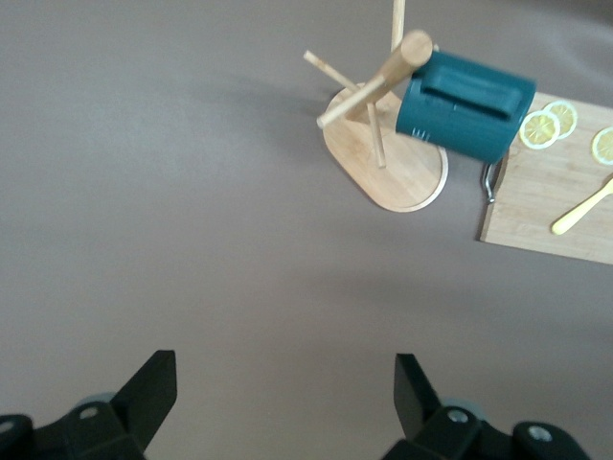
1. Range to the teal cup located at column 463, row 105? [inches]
11.9in
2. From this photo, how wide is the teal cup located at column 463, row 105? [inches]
3.7in
